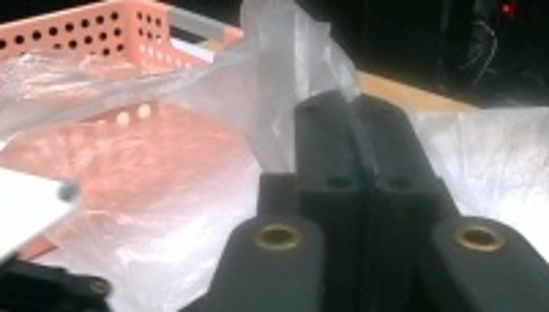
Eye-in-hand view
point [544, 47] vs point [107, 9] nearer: point [107, 9]
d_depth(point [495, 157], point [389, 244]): 344 mm
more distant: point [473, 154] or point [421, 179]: point [473, 154]
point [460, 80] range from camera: 1965 mm
